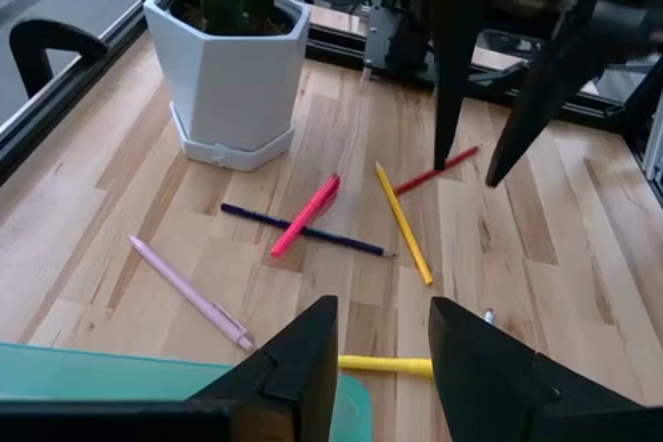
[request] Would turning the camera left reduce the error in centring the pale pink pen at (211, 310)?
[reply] yes
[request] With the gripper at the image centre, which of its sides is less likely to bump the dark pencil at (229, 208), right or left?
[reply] right
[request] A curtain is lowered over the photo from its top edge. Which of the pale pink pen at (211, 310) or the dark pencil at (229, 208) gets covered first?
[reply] the dark pencil
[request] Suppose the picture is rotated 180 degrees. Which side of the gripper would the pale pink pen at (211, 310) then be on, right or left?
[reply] right
